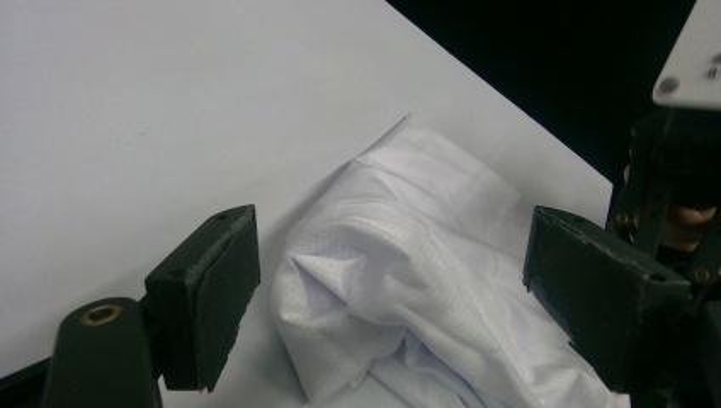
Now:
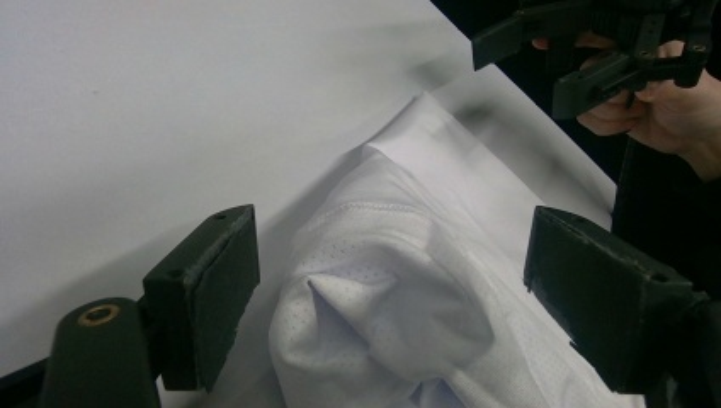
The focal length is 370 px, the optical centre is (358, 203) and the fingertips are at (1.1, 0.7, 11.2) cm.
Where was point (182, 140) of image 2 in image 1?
[204, 165]
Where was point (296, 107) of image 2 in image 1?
[297, 132]
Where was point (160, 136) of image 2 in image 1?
[188, 164]
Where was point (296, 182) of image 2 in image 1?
[295, 194]
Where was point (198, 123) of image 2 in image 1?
[216, 151]
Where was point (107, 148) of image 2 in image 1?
[150, 175]
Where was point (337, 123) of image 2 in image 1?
[332, 142]
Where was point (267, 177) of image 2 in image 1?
[271, 191]
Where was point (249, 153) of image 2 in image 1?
[255, 173]
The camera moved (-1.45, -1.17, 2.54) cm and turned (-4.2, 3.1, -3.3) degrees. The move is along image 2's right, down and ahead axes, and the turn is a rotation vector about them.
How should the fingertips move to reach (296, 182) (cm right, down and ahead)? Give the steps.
Same point in image 1: (295, 194)
Lens distortion: small
With the camera's turn undone = (295, 194) rotated by (4.2, -3.1, 3.3) degrees = (275, 162)
Shift in x = 275 - 296 = -21 px
Pixels from centre = 275 - 358 = -83 px
Depth = (focal length × move right - pixels from centre × move ahead) / shift = (370 × (-1.45) - (-83) × 2.54) / (-21) = (-536.5 - (-210.82)) / (-21) = -325.68 / (-21) = 15.5 cm
Right of the camera = (x - centre x) × depth / focal length = (296 - 358) × 15.5 / 370 = -2.6 cm
Down from the camera = (y - centre y) × depth / focal length = (182 - 203) × 15.5 / 370 = -0.9 cm
From the fingertips = (right, down, depth) - fingertips = (-2.6, -0.9, 15.5) - (1.1, 0.7, 11.2) = (-3.7, -1.6, 4.3) cm
If I closed now, would that point be between the fingertips? no
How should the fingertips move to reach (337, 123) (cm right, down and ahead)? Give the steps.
Same point in image 1: (332, 142)
Lens distortion: small
With the camera's turn undone = (332, 142) rotated by (4.2, -3.1, 3.3) degrees = (316, 111)
Shift in x = 316 - 337 = -21 px
Pixels from centre = 316 - 358 = -42 px
Depth = (focal length × move right - pixels from centre × move ahead) / shift = (370 × (-1.45) - (-42) × 2.54) / (-21) = (-536.5 - (-106.68)) / (-21) = -429.82 / (-21) = 20.5 cm
Right of the camera = (x - centre x) × depth / focal length = (337 - 358) × 20.5 / 370 = -1.2 cm
Down from the camera = (y - centre y) × depth / focal length = (123 - 203) × 20.5 / 370 = -4.4 cm
From the fingertips = (right, down, depth) - fingertips = (-1.2, -4.4, 20.5) - (1.1, 0.7, 11.2) = (-2.3, -5.1, 9.3) cm
If I closed now, would that point be between the fingertips? no
